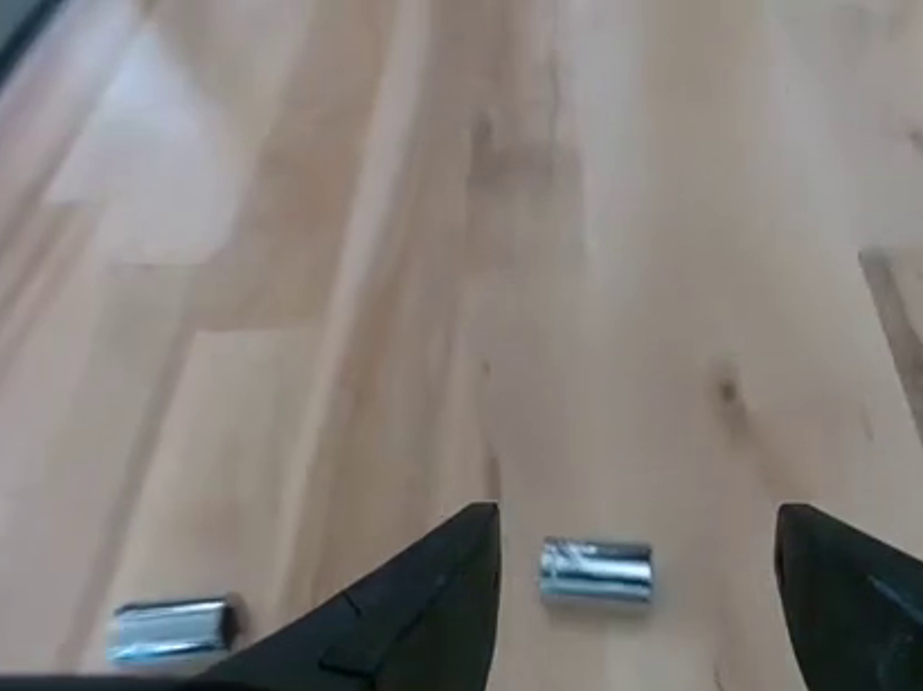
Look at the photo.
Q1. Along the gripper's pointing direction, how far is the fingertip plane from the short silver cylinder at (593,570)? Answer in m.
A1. For the fingertips to be even with the short silver cylinder at (593,570), the arm must advance 0.051m.

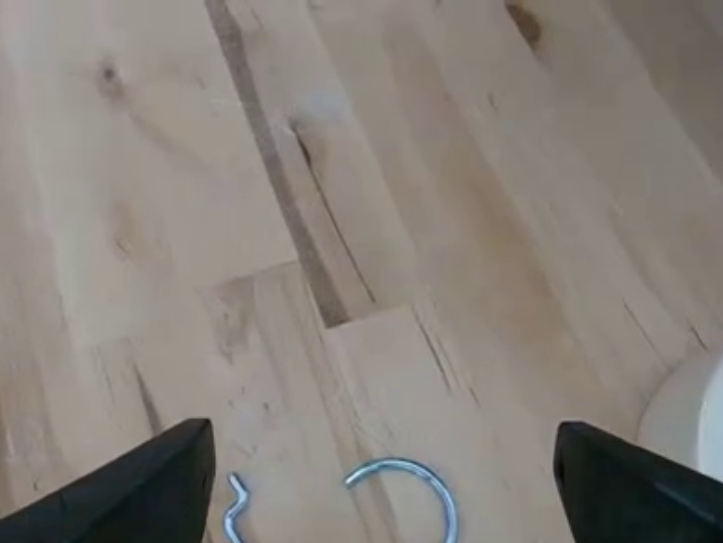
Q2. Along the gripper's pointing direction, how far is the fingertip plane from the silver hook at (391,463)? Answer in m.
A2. For the fingertips to be even with the silver hook at (391,463), the arm must advance 0.083m.

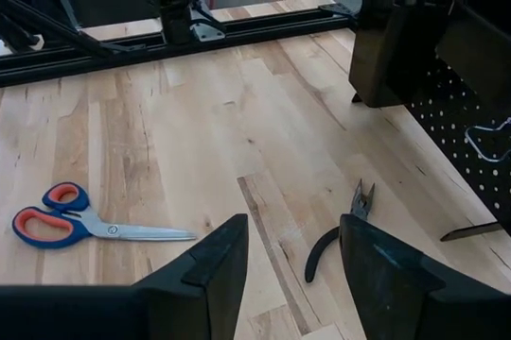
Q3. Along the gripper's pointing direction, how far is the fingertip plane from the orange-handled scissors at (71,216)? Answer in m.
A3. For the fingertips to be even with the orange-handled scissors at (71,216), the arm must advance 0.205m.

